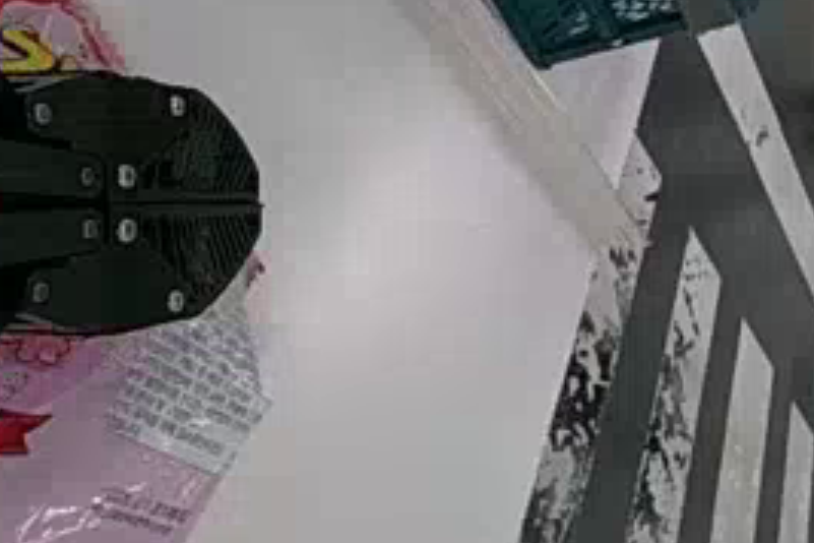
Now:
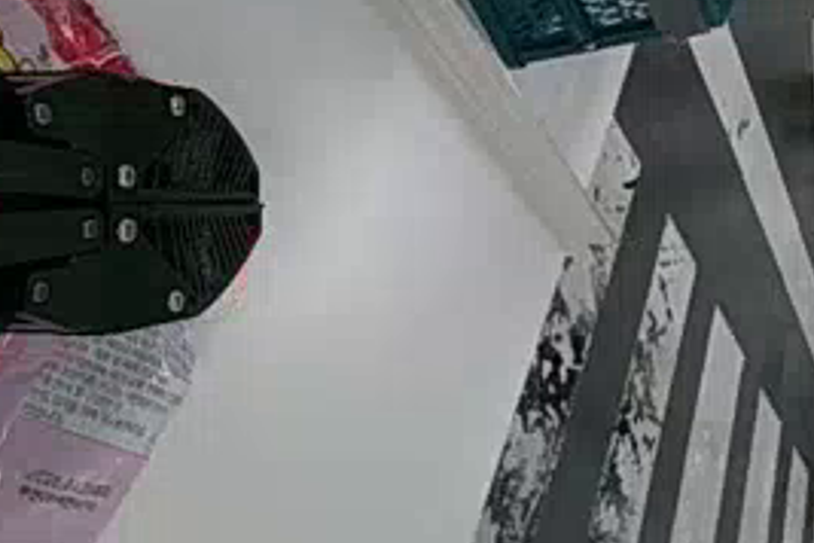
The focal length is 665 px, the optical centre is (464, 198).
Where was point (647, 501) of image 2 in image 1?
[682, 520]
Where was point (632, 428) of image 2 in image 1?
[663, 445]
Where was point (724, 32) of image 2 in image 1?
[739, 39]
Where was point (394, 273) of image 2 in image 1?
[427, 275]
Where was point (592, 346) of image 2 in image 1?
[619, 361]
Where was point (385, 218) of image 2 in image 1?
[416, 219]
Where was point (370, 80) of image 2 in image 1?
[397, 81]
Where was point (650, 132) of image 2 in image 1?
[671, 141]
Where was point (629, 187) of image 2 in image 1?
[651, 200]
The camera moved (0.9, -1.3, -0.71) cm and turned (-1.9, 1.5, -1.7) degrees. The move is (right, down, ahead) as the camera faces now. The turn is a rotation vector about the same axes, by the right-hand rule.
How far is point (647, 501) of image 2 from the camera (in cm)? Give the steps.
In image 1: (682, 520)
Lens distortion: small
With the camera's turn undone = (682, 520) rotated by (1.9, -1.5, 1.7) degrees = (651, 497)
Parallax in x = 651 - 647 = 4 px, too small to triangulate
Depth ~ 246.9 cm
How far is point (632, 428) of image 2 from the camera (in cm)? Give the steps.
In image 1: (663, 445)
Lens distortion: small
With the camera's turn undone = (663, 445) rotated by (1.9, -1.5, 1.7) degrees = (635, 424)
Parallax in y = 424 - 428 = -4 px, too small to triangulate
Depth ~ 238.2 cm
